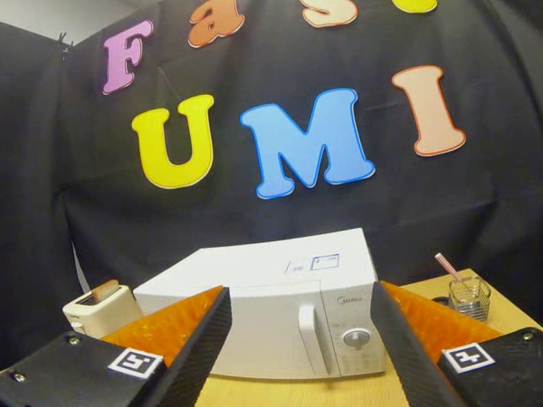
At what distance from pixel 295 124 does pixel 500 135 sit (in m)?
0.595

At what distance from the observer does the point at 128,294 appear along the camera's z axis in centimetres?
70.8

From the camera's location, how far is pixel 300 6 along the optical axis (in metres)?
0.756

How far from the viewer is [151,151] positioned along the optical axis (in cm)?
90.7

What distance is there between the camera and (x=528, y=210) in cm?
59.9

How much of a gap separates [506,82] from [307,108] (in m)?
0.613

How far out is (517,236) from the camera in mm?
623

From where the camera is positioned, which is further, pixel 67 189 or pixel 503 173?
pixel 67 189

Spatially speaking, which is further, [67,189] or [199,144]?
[67,189]

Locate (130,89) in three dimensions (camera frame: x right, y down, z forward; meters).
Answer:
(-0.523, -0.450, 0.916)

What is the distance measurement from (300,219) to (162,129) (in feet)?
1.793

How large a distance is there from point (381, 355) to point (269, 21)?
1034 mm

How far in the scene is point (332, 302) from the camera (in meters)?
0.363

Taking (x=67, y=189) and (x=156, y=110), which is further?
(x=67, y=189)

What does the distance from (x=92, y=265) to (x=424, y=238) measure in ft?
3.866

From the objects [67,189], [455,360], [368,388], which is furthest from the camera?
[67,189]

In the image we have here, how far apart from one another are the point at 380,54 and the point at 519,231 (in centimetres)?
72.5

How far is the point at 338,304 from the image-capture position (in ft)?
1.184

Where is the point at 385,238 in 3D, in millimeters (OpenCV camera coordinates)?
(309, 116, 770)

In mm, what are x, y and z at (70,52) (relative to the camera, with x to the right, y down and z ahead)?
(-989, -763, 984)

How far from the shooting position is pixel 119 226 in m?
0.961

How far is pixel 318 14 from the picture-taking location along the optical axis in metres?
0.748

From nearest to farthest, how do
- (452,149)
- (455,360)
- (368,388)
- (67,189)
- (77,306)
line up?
(455,360) → (368,388) → (77,306) → (452,149) → (67,189)
